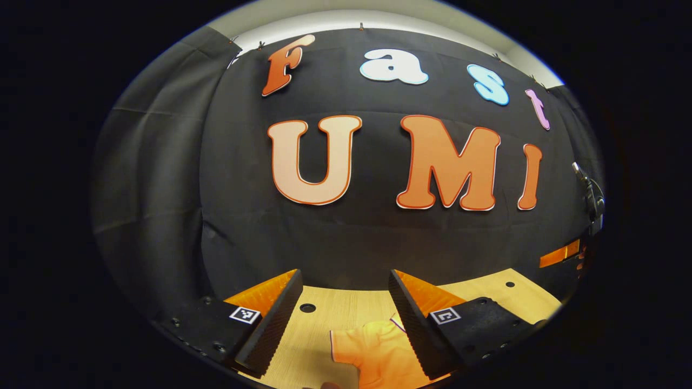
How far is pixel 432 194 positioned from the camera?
0.456 metres

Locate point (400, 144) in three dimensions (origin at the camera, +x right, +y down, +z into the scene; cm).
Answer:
(15.8, -17.4, 45.5)

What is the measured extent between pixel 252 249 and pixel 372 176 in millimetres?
503

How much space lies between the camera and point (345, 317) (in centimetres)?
43.4

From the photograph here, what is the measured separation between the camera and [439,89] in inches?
15.36

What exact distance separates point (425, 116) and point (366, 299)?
72.5 centimetres

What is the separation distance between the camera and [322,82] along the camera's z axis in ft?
1.538

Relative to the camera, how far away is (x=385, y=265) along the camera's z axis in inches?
20.79

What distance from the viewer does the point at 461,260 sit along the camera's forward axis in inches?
18.23

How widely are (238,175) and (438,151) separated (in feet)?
2.106

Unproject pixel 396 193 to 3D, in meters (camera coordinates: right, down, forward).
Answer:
(0.148, -0.017, 0.482)

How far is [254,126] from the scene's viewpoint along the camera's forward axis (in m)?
0.515

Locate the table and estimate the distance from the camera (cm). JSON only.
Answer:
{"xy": [324, 319], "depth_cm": 42.9}

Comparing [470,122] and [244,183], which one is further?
[244,183]

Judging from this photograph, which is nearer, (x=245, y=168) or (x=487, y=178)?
(x=487, y=178)

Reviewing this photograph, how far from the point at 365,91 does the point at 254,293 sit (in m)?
0.595

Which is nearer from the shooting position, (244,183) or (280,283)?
(280,283)

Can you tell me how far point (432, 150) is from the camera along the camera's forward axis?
432mm
